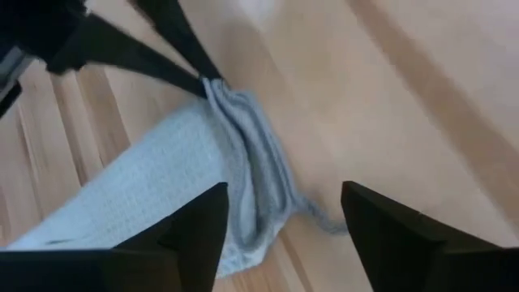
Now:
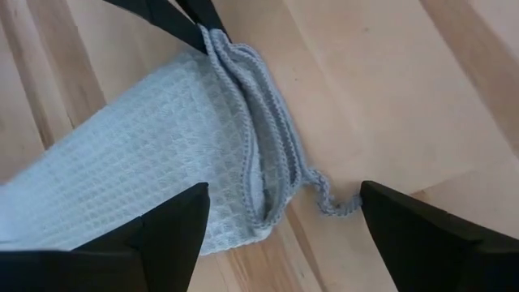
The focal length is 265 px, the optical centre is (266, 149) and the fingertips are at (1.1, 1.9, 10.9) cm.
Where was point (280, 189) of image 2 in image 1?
[269, 216]
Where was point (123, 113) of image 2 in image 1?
[144, 151]
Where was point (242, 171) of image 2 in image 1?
[234, 203]
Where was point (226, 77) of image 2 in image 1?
[225, 119]
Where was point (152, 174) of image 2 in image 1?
[168, 206]
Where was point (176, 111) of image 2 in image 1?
[186, 149]
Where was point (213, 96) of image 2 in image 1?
[217, 136]
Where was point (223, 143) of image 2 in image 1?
[226, 176]
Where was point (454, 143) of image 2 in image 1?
[424, 177]
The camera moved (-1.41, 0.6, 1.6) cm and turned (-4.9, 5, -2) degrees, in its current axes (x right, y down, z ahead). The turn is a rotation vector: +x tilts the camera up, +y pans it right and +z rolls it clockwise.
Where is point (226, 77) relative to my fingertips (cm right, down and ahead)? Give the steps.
In image 1: (225, 119)
Lens distortion: small
Corrected for the turn = (225, 119) rotated by (4.9, -5, 2) degrees = (202, 93)
Disparity in x = 202 - 226 = -24 px
Pixels from centre = 202 - 266 = -64 px
Depth = (focal length · move right - pixels from centre · move ahead) / disparity = (265 · (-1.41) - (-64) · 1.6) / (-24) = (-373.65 - (-102.4)) / (-24) = -271.25 / (-24) = 11.3 cm
Right of the camera = (x - centre x) · depth / focal length = (226 - 266) · 11.3 / 265 = -1.7 cm
Down from the camera = (y - centre y) · depth / focal length = (77 - 149) · 11.3 / 265 = -3.1 cm
Offset = (right, down, depth) - fingertips = (-1.7, -3.1, 11.3) - (1.1, 1.9, 10.9) = (-2.8, -5.0, 0.4) cm
Between the fingers? no
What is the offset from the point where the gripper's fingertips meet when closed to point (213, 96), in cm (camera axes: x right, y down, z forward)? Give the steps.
In image 1: (217, 136)
Lens distortion: small
Corrected for the turn = (217, 136) rotated by (4.9, -5, 2) degrees = (193, 110)
Disparity in x = 193 - 213 = -20 px
Pixels from centre = 193 - 266 = -73 px
Depth = (focal length · move right - pixels from centre · move ahead) / disparity = (265 · (-1.41) - (-73) · 1.6) / (-20) = (-373.65 - (-116.8)) / (-20) = -256.85 / (-20) = 12.8 cm
Right of the camera = (x - centre x) · depth / focal length = (213 - 266) · 12.8 / 265 = -2.6 cm
Down from the camera = (y - centre y) · depth / focal length = (96 - 149) · 12.8 / 265 = -2.6 cm
Offset = (right, down, depth) - fingertips = (-2.6, -2.6, 12.8) - (1.1, 1.9, 10.9) = (-3.7, -4.5, 1.9) cm
Between the fingers? no
